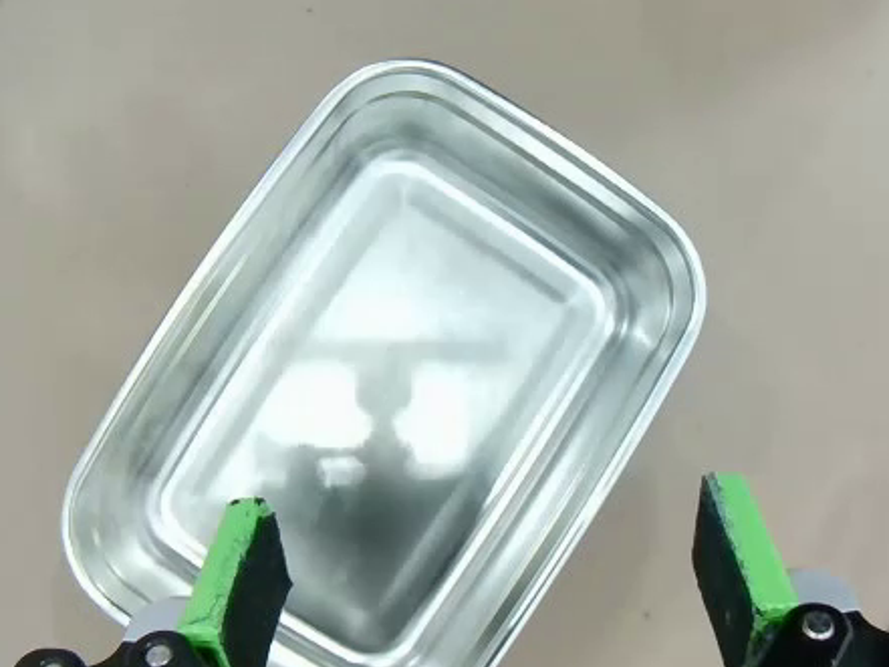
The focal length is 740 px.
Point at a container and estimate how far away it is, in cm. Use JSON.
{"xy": [428, 339], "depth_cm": 25.1}
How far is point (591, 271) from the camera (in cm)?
25.8
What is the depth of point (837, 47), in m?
0.288
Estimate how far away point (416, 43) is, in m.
0.260
